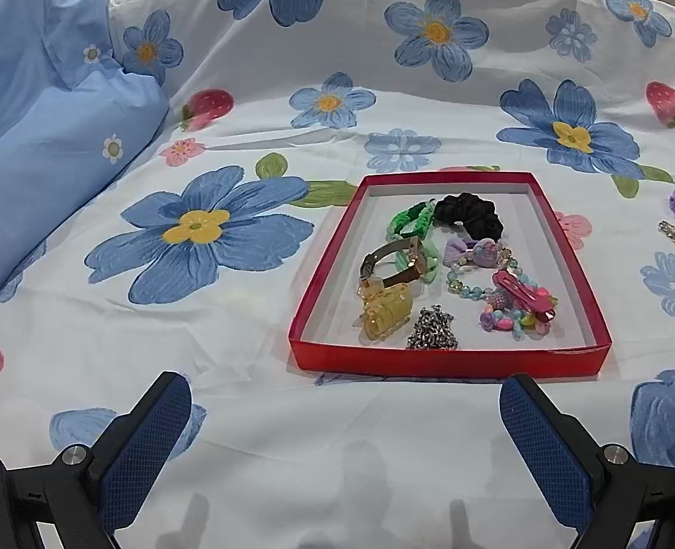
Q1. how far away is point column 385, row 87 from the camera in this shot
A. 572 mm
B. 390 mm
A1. A

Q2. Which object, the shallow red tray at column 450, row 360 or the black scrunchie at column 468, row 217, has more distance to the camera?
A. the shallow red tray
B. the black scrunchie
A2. B

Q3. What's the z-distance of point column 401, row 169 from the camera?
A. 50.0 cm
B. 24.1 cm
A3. A

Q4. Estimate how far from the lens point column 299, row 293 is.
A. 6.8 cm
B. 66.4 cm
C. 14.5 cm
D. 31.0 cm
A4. D

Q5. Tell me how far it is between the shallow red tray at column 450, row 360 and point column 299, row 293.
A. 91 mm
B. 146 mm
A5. B

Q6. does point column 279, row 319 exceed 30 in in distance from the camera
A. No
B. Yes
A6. A

